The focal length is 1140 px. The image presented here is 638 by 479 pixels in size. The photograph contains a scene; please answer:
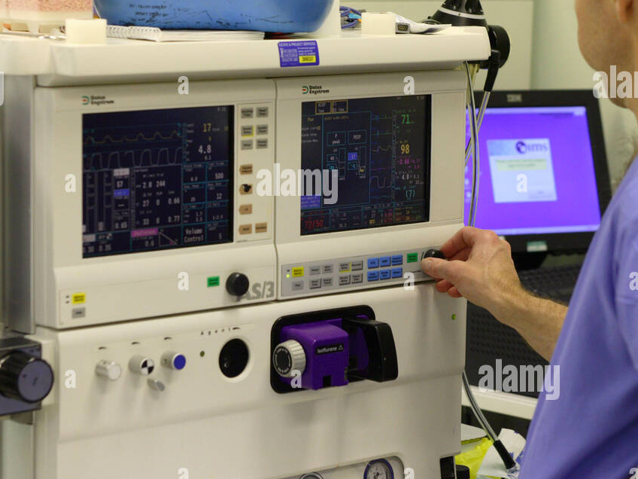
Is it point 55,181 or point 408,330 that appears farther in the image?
point 408,330

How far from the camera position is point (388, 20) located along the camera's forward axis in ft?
4.62

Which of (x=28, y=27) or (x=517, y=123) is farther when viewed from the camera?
(x=517, y=123)

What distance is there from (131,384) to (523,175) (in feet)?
6.33

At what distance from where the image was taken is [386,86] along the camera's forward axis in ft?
4.59

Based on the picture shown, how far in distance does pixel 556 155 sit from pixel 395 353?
179 cm

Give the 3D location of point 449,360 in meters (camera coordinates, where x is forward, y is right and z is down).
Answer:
(1.50, 0.17, 0.16)

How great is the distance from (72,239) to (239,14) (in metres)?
0.32

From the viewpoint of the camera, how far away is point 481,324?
251cm

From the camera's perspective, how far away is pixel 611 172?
10.5 feet

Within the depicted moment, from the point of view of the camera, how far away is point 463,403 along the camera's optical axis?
203 centimetres

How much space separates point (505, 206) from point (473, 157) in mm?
1468

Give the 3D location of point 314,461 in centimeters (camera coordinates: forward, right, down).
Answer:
(139, -1, 27)

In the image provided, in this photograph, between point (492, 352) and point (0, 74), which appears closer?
point (0, 74)

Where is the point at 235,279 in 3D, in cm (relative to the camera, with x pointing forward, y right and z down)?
(128, -9, 4)

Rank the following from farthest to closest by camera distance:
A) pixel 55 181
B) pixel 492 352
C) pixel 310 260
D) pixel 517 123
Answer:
pixel 517 123 → pixel 492 352 → pixel 310 260 → pixel 55 181

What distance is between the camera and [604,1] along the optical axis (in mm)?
1160

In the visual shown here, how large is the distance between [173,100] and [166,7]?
11 cm

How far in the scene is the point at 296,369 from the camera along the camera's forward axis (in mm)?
1307

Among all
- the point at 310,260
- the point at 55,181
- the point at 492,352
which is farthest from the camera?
the point at 492,352

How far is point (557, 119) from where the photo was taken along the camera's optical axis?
3.06m

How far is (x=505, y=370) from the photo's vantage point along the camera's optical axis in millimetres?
2382

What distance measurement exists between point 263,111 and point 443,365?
432mm
